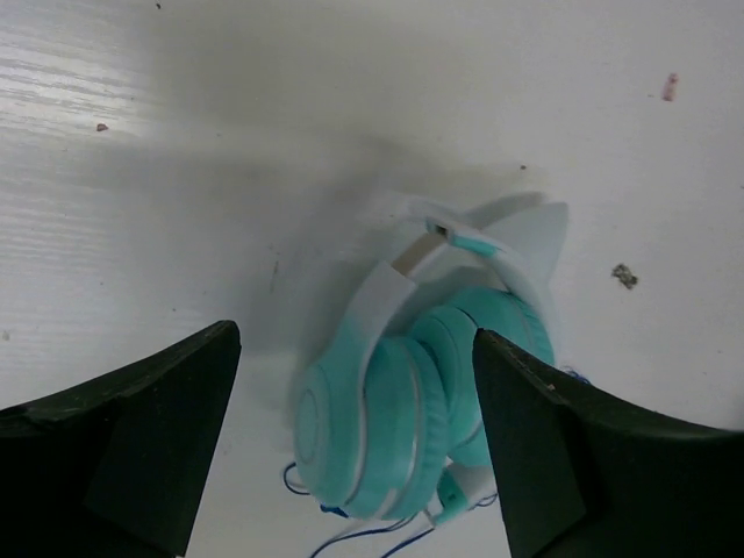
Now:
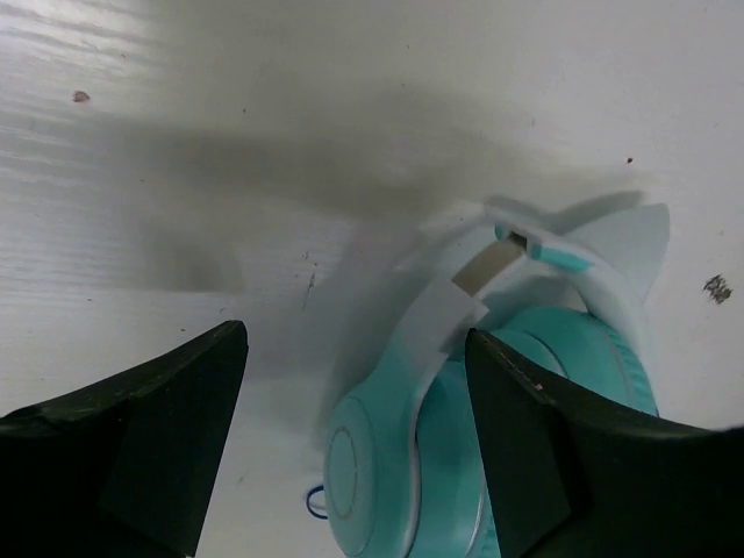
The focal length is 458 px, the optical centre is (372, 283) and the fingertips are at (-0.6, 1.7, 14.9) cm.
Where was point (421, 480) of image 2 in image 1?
[367, 425]
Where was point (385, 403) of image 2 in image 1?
[340, 368]
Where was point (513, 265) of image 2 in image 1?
[436, 250]
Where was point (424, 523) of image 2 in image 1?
[370, 458]
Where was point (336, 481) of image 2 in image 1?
[303, 434]
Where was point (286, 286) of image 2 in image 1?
[255, 272]
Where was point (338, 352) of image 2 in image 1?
[301, 329]
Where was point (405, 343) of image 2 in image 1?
[355, 318]
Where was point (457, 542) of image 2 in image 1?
[397, 471]
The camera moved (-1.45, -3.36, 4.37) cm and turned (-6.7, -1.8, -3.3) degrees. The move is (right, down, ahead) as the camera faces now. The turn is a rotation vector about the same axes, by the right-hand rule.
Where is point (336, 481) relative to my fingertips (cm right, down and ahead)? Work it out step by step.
Same point in image 1: (303, 434)
Lens distortion: small
Without the rotation = (303, 434) rotated by (6.7, 1.8, 3.3) degrees = (313, 372)
Shift in y = 372 − 481 = -109 px
Pixels from centre = 372 − 283 = 89 px
Depth = (focal length × move down − pixels from centre × move ahead) ÷ shift = (458 × (-3.36) − 89 × 4.37) ÷ (-109) = (-1538.88 − 388.93) ÷ (-109) = -1927.81 ÷ (-109) = 17.7 cm
Right of the camera = (x − centre x) × depth ÷ focal length = (336 − 372) × 17.7 ÷ 458 = -1.4 cm
Down from the camera = (y − centre y) × depth ÷ focal length = (481 − 283) × 17.7 ÷ 458 = 7.7 cm
From the fingertips = (right, down, depth) − fingertips = (-1.4, 7.7, 17.7) − (-0.6, 1.7, 14.9) = (-0.8, 6.0, 2.8) cm
Would closing now pinch that exact spot? no
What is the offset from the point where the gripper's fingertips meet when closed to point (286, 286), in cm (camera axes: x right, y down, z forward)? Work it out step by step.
Same point in image 1: (255, 272)
Lens distortion: small
Without the rotation = (255, 272) rotated by (6.7, 1.8, 3.3) degrees = (271, 212)
Shift in y = 212 − 286 = -74 px
Pixels from centre = 212 − 283 = -71 px
Depth = (focal length × move down − pixels from centre × move ahead) ÷ shift = (458 × (-3.36) − (-71) × 4.37) ÷ (-74) = (-1538.88 − (-310.27)) ÷ (-74) = -1228.61 ÷ (-74) = 16.6 cm
Right of the camera = (x − centre x) × depth ÷ focal length = (286 − 372) × 16.6 ÷ 458 = -3.1 cm
Down from the camera = (y − centre y) × depth ÷ focal length = (286 − 283) × 16.6 ÷ 458 = 0.1 cm
From the fingertips = (right, down, depth) − fingertips = (-3.1, 0.1, 16.6) − (-0.6, 1.7, 14.9) = (-2.5, -1.6, 1.7) cm
Would closing now pinch that exact spot? no
